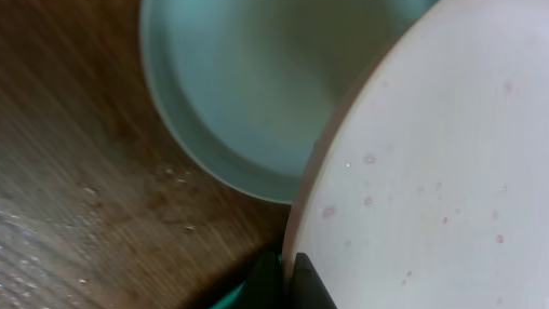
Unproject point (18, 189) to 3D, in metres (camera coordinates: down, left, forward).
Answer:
(0.018, 0.132, 0.184)

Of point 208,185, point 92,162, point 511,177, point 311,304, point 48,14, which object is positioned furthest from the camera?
point 208,185

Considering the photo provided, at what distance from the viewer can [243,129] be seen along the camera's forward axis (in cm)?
20.9

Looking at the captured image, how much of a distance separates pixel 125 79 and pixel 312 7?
0.112 m

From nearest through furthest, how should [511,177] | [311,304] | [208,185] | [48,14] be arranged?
[311,304] → [511,177] → [48,14] → [208,185]

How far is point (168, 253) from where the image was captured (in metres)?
0.218

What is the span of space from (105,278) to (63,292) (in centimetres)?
2.3

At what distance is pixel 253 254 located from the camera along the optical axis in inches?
9.30

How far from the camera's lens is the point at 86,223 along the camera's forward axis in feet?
0.653

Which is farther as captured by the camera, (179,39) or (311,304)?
(179,39)

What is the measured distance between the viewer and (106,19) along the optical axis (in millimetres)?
174

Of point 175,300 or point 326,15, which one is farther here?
point 175,300

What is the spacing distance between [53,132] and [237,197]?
106 millimetres

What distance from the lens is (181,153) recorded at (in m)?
0.204

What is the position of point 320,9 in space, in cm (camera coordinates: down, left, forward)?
(-8.6, -2.7, 20.4)

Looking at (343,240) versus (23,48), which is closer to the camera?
(343,240)

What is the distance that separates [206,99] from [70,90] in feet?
0.224

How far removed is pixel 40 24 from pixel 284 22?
12.3 centimetres

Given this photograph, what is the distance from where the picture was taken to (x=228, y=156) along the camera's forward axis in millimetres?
208

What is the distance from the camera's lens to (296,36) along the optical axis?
0.204 meters

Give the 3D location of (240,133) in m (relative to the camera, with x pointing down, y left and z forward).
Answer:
(-0.013, 0.020, 0.210)

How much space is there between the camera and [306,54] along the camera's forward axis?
208 millimetres

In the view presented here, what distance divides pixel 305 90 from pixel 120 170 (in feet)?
0.380
